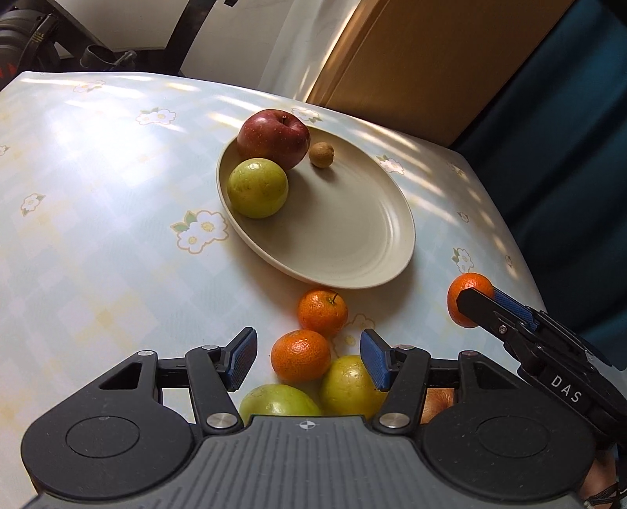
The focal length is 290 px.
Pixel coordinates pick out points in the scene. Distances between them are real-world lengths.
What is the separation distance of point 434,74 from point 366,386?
49.7cm

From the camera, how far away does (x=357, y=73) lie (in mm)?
393

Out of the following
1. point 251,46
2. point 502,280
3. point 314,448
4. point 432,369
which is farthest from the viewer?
point 251,46

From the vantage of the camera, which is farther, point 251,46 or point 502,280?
point 251,46

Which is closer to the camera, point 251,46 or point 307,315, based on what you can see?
point 307,315

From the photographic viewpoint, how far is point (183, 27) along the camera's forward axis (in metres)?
0.466

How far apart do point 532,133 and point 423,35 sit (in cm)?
32.1

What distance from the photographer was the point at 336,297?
0.206m

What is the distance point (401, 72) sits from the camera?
1.287ft

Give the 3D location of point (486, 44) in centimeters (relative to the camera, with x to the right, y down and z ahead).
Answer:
(30.4, -38.0, 32.7)

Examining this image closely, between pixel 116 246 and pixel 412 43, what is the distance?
475mm

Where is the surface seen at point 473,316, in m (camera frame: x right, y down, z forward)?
(0.106, 0.034, 0.167)

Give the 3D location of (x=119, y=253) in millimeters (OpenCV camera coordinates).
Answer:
(-137, -8, 180)

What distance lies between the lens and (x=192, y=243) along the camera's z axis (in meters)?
0.209

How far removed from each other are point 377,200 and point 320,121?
0.154 meters

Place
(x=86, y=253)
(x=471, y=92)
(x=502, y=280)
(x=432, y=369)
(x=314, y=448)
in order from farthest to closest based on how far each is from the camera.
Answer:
(x=471, y=92) → (x=502, y=280) → (x=86, y=253) → (x=432, y=369) → (x=314, y=448)

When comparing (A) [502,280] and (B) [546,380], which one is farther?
(A) [502,280]

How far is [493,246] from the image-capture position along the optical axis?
0.405m

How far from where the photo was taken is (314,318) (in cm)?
19.6

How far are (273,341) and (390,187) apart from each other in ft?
0.698

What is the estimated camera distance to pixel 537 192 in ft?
1.527

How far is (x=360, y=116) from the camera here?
473 millimetres

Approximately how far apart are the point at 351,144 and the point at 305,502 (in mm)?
336
